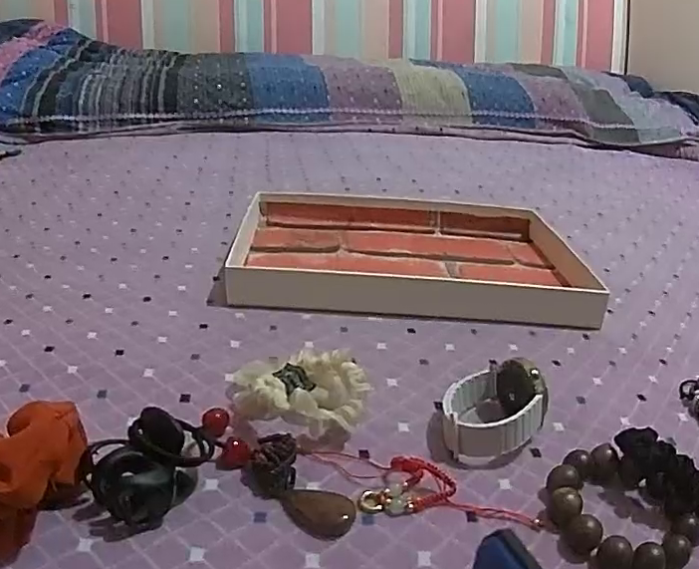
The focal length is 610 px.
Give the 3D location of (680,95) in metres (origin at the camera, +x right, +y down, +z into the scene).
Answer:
(1.013, -0.576, 1.590)

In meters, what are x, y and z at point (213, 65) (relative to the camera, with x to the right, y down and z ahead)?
(-0.299, -0.523, 1.362)

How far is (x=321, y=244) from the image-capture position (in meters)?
0.64

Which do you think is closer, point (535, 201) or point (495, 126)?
point (535, 201)

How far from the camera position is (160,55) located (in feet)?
5.28

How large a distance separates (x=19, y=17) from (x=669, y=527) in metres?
2.09

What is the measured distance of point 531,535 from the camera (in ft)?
0.93

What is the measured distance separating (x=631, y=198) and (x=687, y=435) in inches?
27.91

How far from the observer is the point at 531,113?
1.37 metres

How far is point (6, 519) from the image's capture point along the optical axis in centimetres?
22.1

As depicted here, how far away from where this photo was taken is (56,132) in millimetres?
1191

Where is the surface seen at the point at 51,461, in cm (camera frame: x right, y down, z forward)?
(-12.3, 7.3, 22.6)

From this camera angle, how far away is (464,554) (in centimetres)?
26.8

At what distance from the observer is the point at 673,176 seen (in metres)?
1.25

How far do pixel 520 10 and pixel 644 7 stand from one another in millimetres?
452

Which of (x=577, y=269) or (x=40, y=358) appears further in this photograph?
(x=577, y=269)

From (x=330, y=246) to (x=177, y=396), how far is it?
1.003ft

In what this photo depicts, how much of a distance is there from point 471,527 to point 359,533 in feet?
0.19

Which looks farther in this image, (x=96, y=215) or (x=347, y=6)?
(x=347, y=6)

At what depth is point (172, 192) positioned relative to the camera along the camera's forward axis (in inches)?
31.92

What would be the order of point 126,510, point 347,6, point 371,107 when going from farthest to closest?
point 347,6
point 371,107
point 126,510

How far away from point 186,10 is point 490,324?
1640 millimetres

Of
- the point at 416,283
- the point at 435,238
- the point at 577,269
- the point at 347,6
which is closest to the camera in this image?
the point at 416,283
